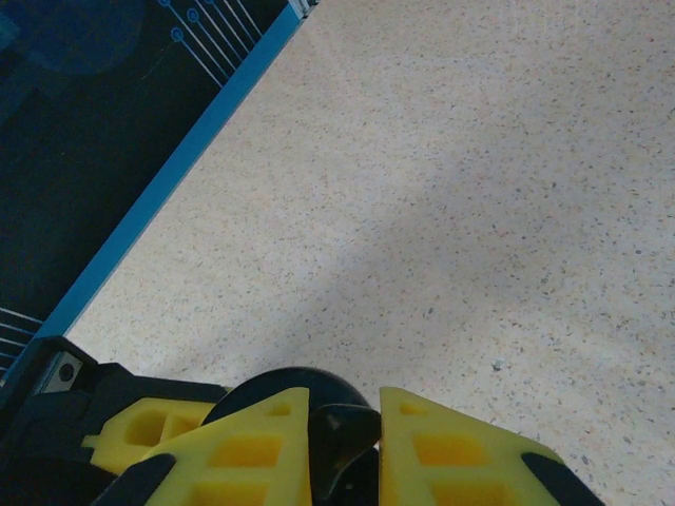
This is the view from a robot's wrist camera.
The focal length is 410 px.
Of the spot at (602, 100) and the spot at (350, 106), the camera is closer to the spot at (602, 100).
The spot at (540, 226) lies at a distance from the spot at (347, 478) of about 28.7 cm.
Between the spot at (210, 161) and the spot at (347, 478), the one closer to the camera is the spot at (347, 478).
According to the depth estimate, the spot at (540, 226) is 32.0 cm from the camera.
